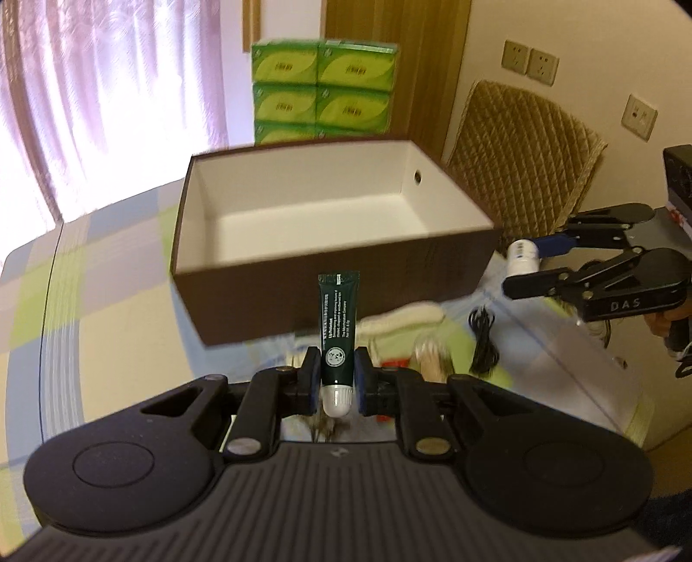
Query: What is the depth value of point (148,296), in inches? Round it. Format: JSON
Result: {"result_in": 15}
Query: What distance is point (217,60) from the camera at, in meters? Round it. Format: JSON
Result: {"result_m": 1.09}
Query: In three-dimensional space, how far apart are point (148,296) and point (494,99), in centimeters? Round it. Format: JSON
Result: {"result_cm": 93}
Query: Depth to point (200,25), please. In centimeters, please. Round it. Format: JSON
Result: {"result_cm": 93}
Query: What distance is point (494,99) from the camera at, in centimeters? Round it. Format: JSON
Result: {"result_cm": 73}
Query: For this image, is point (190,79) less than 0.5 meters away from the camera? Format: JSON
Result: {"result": false}
